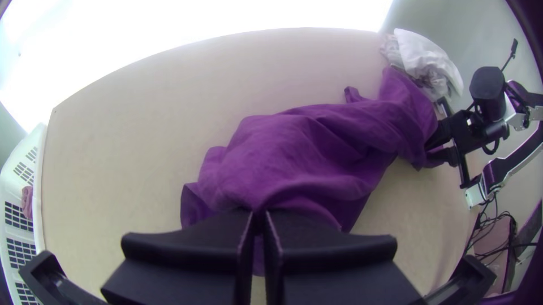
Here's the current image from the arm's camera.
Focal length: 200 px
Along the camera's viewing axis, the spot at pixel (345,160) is 20.9 cm out.
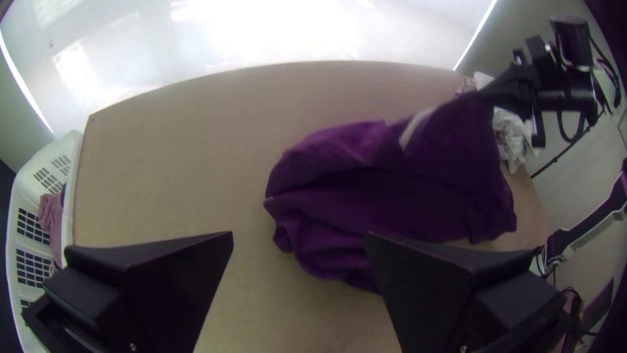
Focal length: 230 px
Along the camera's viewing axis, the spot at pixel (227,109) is 38.9 cm out.
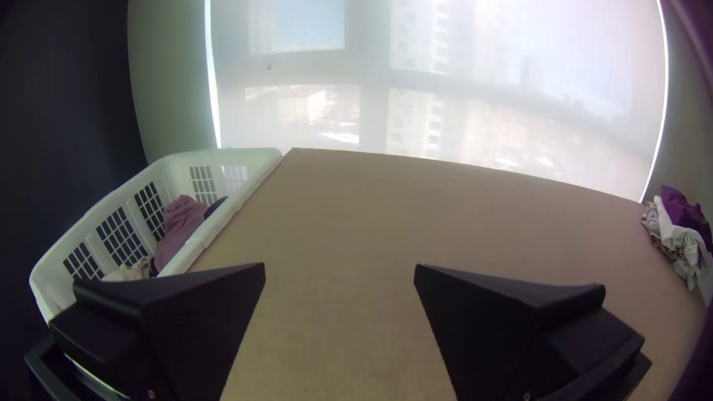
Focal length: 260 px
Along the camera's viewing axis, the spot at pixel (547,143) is 63.2 cm out.
